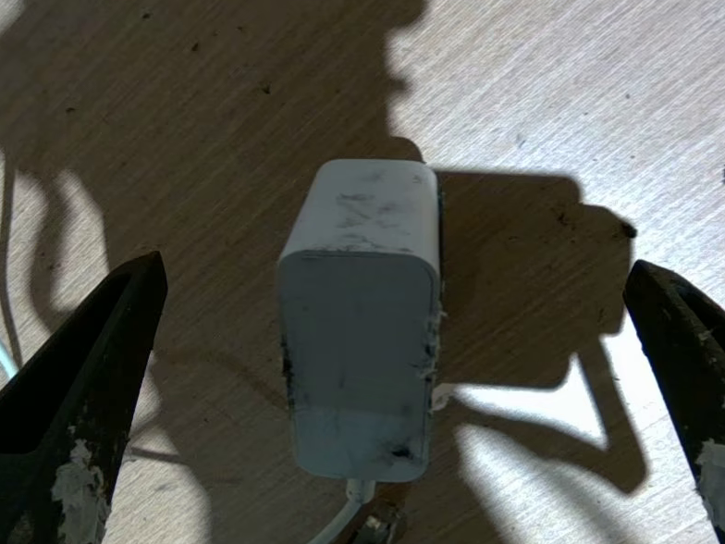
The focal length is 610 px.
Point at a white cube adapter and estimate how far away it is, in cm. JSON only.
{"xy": [360, 332], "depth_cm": 10.0}
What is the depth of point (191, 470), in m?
0.17
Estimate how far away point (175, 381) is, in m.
0.17
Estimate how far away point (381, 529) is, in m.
0.16
